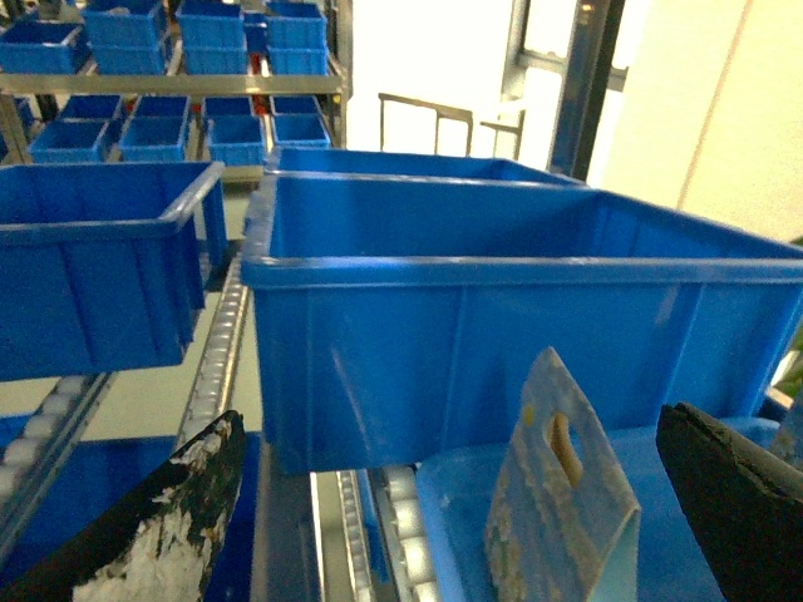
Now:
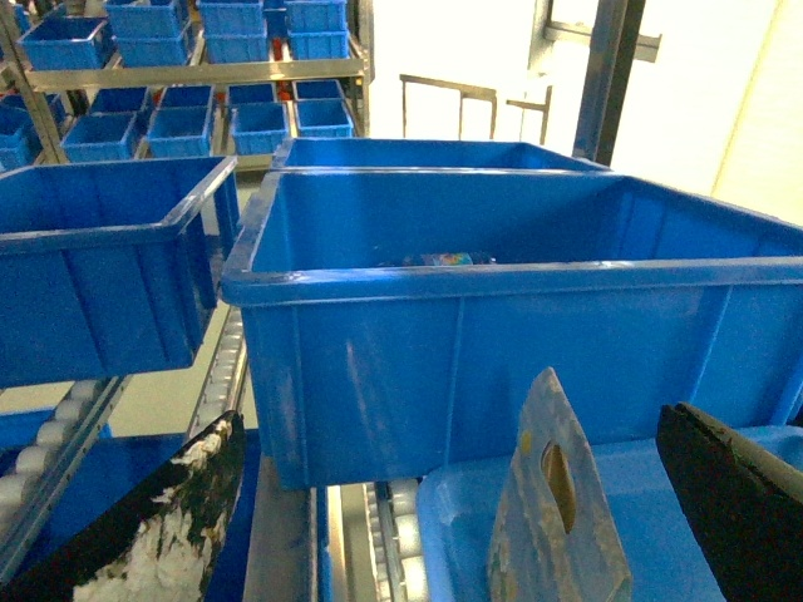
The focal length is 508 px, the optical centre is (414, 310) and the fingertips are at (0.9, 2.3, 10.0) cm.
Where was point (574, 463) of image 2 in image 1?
[578, 427]
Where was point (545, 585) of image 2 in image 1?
[550, 539]
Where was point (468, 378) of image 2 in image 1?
[467, 365]
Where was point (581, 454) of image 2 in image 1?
[585, 418]
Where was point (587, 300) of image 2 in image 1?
[576, 293]
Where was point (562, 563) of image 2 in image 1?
[569, 515]
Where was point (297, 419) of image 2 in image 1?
[305, 403]
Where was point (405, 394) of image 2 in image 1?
[408, 380]
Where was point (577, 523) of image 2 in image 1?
[584, 476]
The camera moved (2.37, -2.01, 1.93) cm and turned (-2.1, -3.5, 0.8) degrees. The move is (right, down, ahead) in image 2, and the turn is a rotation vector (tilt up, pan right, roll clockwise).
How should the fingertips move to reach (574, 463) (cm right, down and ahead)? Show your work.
In image 1: (578, 427)
Lens distortion: small
Without the rotation = (578, 427) rotated by (2.1, 3.5, -0.8) degrees = (613, 407)
Parallax in y = 407 - 463 = -56 px
Pixels from centre = 407 - 310 = 97 px
Depth = (focal length * move down - pixels from centre * move ahead) / parallax = (508 * (-2.01) - 97 * 1.93) / (-56) = (-1021.08 - 187.21) / (-56) = -1208.29 / (-56) = 21.6 cm
Right of the camera = (x - centre x) * depth / focal length = (574 - 414) * 21.6 / 508 = 6.8 cm
Down from the camera = (y - centre y) * depth / focal length = (463 - 310) * 21.6 / 508 = 6.5 cm
Offset = (right, down, depth) - fingertips = (6.8, 6.5, 21.6) - (0.9, 2.3, 10.0) = (5.9, 4.2, 11.6) cm
Would the fingertips close on that exact spot? no
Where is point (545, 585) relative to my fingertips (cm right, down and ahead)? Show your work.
In image 1: (550, 539)
Lens distortion: small
Without the rotation = (550, 539) rotated by (2.1, 3.5, -0.8) degrees = (585, 519)
Parallax in y = 519 - 585 = -66 px
Pixels from centre = 519 - 310 = 209 px
Depth = (focal length * move down - pixels from centre * move ahead) / parallax = (508 * (-2.01) - 209 * 1.93) / (-66) = (-1021.08 - 403.37) / (-66) = -1424.45 / (-66) = 21.6 cm
Right of the camera ~ 5.6 cm
Down from the camera ~ 11.9 cm
Offset = (right, down, depth) - fingertips = (5.6, 11.9, 21.6) - (0.9, 2.3, 10.0) = (4.7, 9.6, 11.6) cm
Would the fingertips close on that exact spot? no
